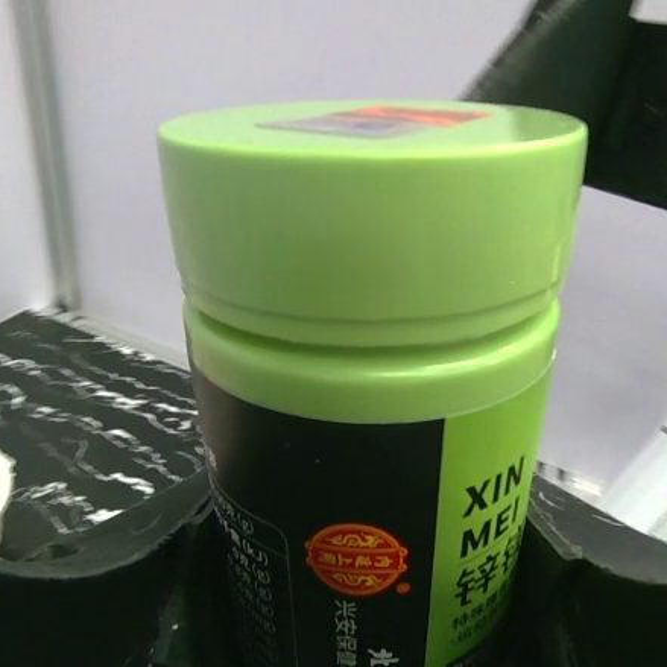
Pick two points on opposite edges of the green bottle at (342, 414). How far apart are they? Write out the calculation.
Physical size ~ 4.3 cm
Endpoints: (201, 414), (541, 414)
Apparent size = 541 - 201 = 340 px
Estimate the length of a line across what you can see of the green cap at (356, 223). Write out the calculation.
Physical size ~ 4.5 cm
Endpoints: (170, 223), (573, 223)
Apparent size = 573 - 170 = 403 px
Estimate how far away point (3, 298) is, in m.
0.839
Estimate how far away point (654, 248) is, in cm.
62.7
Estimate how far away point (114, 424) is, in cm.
73.1
